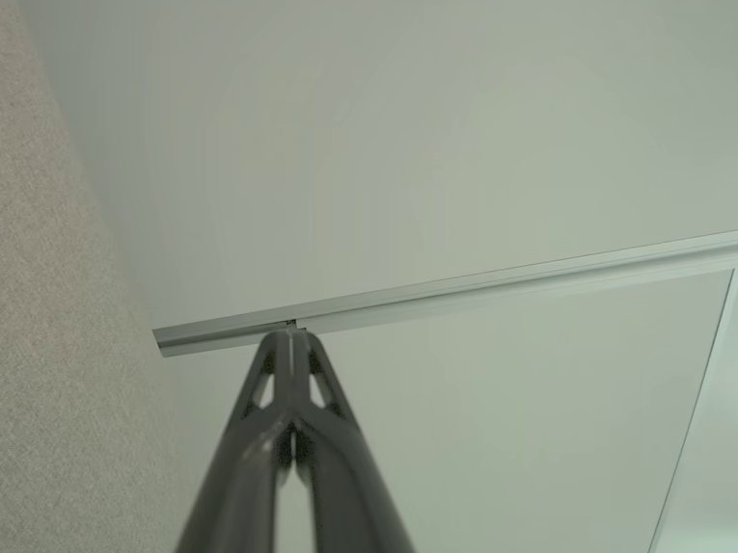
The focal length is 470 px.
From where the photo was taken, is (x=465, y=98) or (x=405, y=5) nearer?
(x=405, y=5)

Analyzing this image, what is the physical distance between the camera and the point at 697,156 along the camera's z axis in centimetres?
79.2

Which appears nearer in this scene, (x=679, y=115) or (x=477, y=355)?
(x=679, y=115)

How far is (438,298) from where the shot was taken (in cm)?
83.0

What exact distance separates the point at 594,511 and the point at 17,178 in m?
1.349

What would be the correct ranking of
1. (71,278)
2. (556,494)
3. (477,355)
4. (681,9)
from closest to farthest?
(71,278) < (681,9) < (477,355) < (556,494)

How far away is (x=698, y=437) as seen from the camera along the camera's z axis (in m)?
1.111

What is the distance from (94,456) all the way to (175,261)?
0.478 metres

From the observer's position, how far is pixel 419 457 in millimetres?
992

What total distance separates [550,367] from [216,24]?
804 millimetres

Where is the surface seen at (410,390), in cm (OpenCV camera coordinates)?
(7.8, 21.8, 90.6)

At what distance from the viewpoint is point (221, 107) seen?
626 millimetres

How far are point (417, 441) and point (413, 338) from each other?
0.256m

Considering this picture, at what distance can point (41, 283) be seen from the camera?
0.252 m

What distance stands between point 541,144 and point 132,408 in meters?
0.653

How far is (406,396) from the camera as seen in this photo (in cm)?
91.1

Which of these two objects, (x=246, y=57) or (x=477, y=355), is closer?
(x=246, y=57)

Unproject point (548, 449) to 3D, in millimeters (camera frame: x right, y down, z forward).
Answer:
(382, 372, 1045)

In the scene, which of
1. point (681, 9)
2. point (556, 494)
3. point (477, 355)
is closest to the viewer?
point (681, 9)

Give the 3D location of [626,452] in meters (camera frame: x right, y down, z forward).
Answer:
(0.567, 0.392, 1.095)

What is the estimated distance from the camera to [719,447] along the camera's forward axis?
1.140 m

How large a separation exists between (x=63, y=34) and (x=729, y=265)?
109.2 centimetres

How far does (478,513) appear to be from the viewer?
3.637ft
